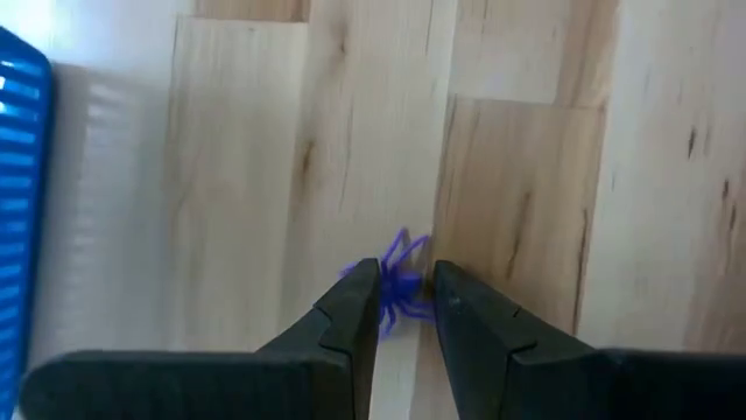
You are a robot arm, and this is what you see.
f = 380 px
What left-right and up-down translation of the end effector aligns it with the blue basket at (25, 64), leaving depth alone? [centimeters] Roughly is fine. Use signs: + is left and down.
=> [11, -6]
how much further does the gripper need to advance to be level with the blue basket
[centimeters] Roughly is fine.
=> 2
